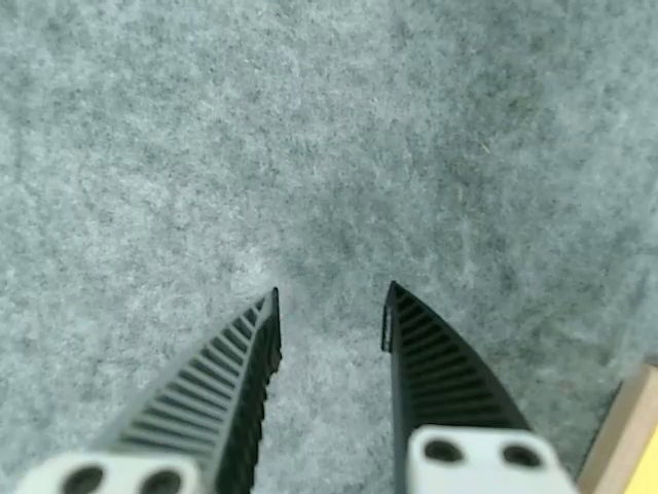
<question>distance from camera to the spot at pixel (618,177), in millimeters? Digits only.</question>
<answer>148</answer>
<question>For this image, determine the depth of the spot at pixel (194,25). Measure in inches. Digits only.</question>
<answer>5.2</answer>
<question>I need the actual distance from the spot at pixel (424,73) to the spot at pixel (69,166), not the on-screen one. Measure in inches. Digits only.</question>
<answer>4.2</answer>
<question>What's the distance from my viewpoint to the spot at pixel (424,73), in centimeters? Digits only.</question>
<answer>13.9</answer>
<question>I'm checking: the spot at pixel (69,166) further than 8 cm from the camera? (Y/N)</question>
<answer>Y</answer>
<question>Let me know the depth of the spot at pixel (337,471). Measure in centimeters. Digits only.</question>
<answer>15.6</answer>
